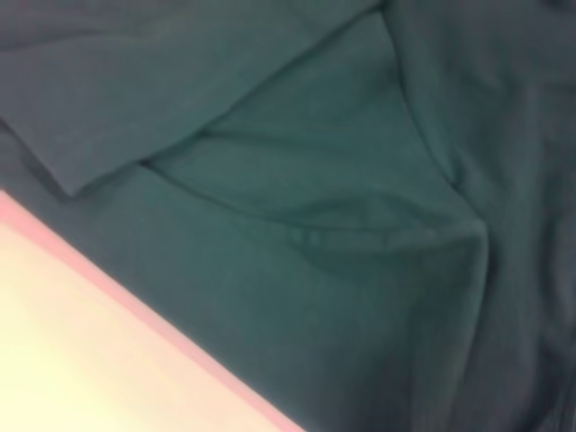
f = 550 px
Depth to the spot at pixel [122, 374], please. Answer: 22.5 cm
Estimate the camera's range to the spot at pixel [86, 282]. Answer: 23.8 cm
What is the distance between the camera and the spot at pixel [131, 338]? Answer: 23.0 cm
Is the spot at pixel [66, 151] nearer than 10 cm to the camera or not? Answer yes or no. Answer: No
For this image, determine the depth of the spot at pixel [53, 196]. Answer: 25.0 cm
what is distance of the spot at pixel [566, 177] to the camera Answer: 23.7 cm
